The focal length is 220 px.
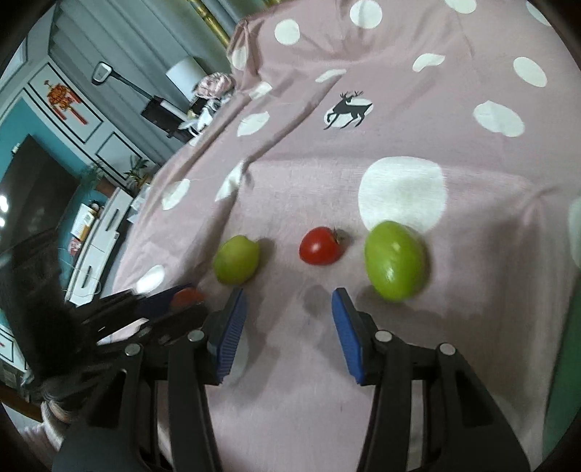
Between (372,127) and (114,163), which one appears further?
(114,163)

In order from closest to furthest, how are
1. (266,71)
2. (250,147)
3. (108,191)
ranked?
(250,147)
(266,71)
(108,191)

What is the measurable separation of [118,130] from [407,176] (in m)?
2.679

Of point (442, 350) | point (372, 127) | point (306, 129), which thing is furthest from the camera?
point (306, 129)

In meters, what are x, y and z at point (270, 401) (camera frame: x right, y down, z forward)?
(-0.015, 0.117, 0.127)

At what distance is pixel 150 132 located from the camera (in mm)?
1606

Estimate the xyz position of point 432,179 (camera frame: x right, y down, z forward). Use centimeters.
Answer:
(9.8, -4.1, 12.9)

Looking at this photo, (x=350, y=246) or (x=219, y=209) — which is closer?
(x=350, y=246)

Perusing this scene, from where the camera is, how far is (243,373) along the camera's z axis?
14.9cm

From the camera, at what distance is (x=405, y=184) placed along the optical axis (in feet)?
0.466

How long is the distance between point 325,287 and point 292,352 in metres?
0.053

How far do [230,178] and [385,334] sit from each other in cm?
21.5

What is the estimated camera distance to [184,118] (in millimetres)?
1108

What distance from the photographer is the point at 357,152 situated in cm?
20.4

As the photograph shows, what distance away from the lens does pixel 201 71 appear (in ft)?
2.715

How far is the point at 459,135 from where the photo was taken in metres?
0.156

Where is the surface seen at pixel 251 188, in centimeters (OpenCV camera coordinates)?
(-4.3, -5.2, 23.0)

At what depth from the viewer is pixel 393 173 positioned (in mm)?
145

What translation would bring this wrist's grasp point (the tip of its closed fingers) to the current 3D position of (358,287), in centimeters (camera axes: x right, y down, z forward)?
(4.4, -0.3, 1.6)

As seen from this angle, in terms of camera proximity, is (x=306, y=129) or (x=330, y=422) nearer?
(x=330, y=422)

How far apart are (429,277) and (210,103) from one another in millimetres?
731

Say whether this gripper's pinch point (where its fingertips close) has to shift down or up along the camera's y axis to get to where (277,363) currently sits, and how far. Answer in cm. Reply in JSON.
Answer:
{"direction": "down", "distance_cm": 5.5}

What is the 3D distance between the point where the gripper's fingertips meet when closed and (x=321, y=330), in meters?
0.035

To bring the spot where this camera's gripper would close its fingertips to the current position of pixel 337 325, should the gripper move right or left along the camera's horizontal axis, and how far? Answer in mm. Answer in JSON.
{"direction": "right", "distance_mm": 22}

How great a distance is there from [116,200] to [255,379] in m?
2.215

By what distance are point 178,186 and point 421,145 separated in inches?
15.86

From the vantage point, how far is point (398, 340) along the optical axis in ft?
0.237
